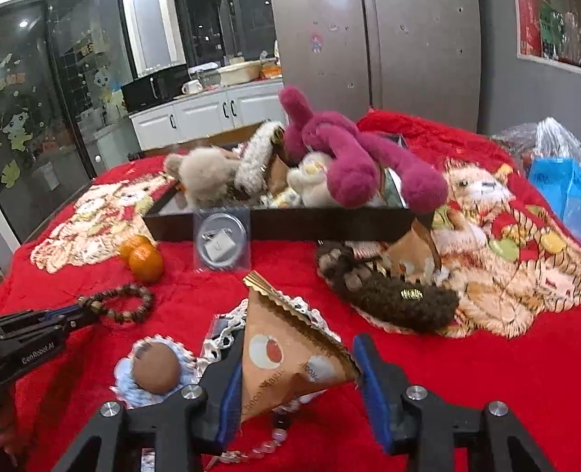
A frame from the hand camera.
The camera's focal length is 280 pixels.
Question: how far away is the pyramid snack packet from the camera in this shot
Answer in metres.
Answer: 0.091 m.

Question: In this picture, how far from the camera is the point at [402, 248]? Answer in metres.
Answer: 0.202 m.

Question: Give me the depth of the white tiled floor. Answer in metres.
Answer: I can't tell, because I don't see any white tiled floor.

